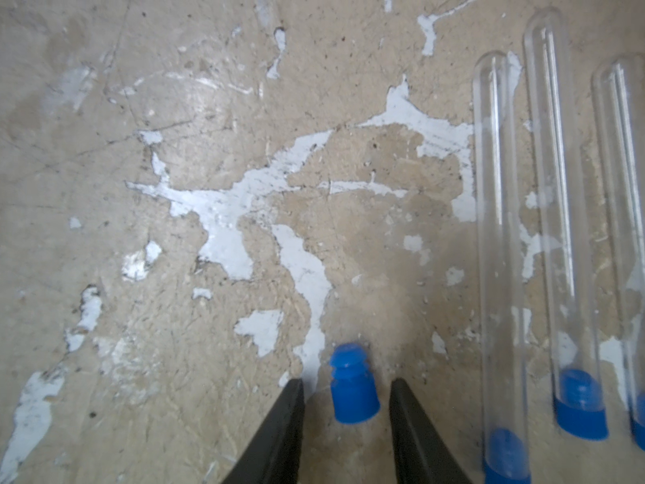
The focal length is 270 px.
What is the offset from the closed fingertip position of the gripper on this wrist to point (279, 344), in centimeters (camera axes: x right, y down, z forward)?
(-2.4, -1.5, 0.7)

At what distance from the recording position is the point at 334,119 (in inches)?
4.09

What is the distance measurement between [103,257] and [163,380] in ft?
0.14

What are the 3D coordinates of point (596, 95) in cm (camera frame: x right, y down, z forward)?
(12.5, -6.2, 11.3)

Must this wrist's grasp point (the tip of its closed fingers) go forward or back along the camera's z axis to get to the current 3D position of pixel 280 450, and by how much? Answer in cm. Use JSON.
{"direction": "back", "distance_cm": 2.9}

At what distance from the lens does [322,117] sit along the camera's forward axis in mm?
104

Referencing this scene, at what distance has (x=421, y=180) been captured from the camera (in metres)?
0.11

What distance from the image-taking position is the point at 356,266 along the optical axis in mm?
104

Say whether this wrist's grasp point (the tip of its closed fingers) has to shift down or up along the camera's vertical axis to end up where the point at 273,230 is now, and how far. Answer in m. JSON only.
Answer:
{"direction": "up", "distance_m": 0.054}

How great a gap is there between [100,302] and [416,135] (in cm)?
12.7

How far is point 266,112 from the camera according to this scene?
0.335 ft

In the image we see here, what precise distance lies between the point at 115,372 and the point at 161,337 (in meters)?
0.02

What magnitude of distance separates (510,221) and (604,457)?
11.0 cm

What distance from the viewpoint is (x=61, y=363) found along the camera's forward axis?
0.317ft

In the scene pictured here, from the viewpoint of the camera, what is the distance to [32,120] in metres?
0.10

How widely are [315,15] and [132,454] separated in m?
0.16

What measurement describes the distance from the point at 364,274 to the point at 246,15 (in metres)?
0.10

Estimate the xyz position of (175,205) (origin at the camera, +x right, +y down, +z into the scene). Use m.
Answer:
(-0.051, -0.012, 0.100)

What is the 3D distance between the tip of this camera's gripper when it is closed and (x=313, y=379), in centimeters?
1.4

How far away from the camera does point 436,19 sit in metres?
0.11

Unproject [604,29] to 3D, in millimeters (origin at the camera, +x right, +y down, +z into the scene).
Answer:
(131, -92, 114)

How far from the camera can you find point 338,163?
0.10 meters
